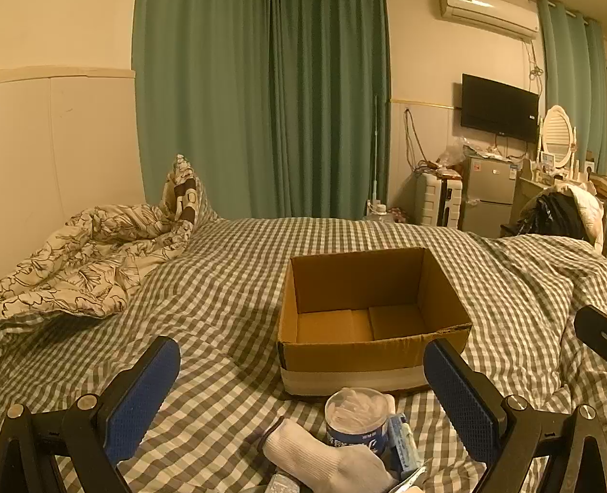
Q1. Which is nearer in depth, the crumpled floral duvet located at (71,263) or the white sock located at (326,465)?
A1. The white sock is nearer the lens.

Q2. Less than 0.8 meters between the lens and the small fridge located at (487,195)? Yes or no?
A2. No.

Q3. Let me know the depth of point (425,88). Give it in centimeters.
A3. Its depth is about 190.0 centimeters.

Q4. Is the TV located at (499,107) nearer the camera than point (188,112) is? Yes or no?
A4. No.

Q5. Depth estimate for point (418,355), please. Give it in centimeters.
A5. Roughly 28.4 centimeters from the viewpoint.

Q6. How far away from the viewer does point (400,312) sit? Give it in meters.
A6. Looks like 0.458 meters.

